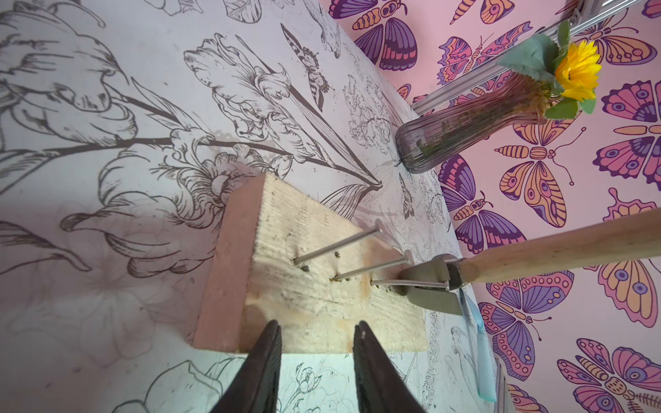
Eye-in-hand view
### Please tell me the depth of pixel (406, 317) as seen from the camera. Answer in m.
0.211 metres

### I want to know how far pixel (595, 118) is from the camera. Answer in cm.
55.2 centimetres

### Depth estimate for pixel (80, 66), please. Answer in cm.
10.8 centimetres

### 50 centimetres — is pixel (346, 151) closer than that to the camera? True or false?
True

